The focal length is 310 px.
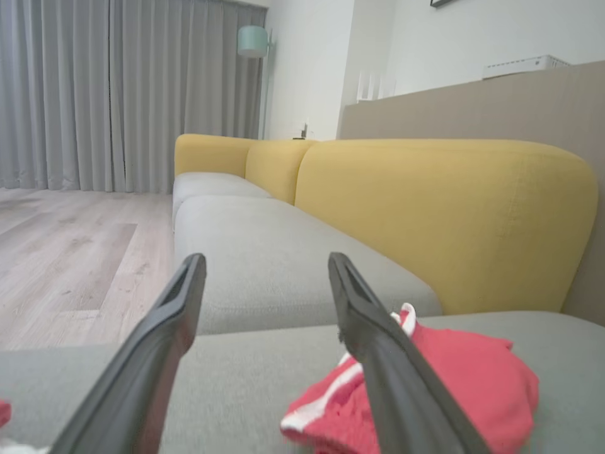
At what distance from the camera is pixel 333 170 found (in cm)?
129.6

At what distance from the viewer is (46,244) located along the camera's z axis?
1487 mm

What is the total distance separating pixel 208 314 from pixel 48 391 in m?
0.28

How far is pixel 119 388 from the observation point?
0.180 ft

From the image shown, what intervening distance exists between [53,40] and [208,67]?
56.80 inches

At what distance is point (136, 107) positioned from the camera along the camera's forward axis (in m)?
3.01

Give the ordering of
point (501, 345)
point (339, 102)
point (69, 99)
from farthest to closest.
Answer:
1. point (69, 99)
2. point (339, 102)
3. point (501, 345)

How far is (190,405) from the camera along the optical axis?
0.25 metres

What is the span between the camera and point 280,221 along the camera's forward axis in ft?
3.42

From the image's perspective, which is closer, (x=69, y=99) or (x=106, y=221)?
(x=106, y=221)

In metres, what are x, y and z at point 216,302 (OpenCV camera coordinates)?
(-0.152, 0.134, 0.528)

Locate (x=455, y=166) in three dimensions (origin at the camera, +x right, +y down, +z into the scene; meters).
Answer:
(0.361, -0.144, 0.777)

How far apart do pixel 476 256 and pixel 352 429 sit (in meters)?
0.61

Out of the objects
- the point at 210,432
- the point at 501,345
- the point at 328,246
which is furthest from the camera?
the point at 328,246

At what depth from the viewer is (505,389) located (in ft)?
0.92

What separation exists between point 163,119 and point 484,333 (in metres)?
3.43

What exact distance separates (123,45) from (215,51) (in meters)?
0.90

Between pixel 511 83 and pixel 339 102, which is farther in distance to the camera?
pixel 339 102

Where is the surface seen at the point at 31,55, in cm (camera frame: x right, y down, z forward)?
(-248.5, -159.3, 253.5)

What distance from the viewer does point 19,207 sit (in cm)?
209.8

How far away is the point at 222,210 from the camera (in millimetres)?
1111

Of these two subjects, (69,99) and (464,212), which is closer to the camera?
(464,212)

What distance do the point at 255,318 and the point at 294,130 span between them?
2.19 metres
